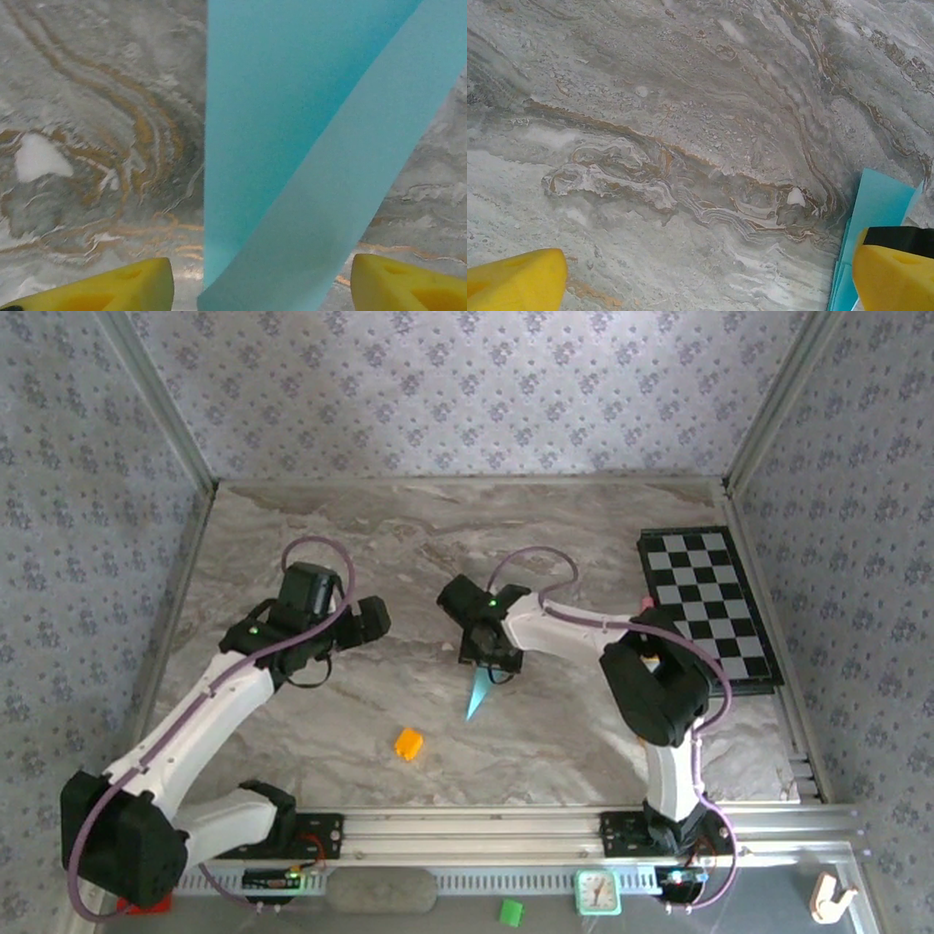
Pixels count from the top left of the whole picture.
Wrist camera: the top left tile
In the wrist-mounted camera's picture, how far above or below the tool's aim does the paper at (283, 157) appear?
About 2.5 centimetres up.
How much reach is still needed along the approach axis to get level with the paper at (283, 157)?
About 2.4 centimetres.
